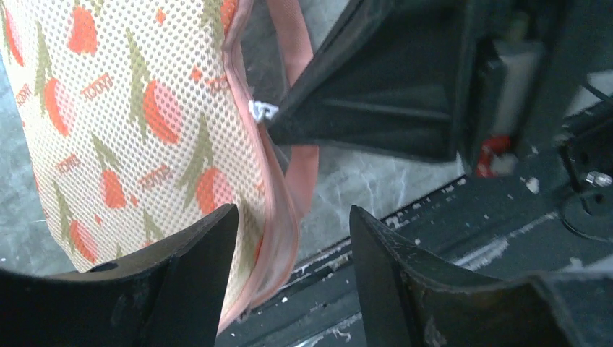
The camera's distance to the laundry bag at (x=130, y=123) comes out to 157mm.
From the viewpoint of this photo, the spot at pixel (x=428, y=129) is 121mm away.
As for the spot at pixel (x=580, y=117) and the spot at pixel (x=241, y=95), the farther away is the spot at pixel (x=580, y=117).
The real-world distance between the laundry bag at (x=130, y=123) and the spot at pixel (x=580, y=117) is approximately 309mm.
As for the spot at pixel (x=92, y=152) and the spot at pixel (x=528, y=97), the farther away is the spot at pixel (x=92, y=152).
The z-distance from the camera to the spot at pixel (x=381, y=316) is 90mm.
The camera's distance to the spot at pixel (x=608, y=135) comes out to 233mm.
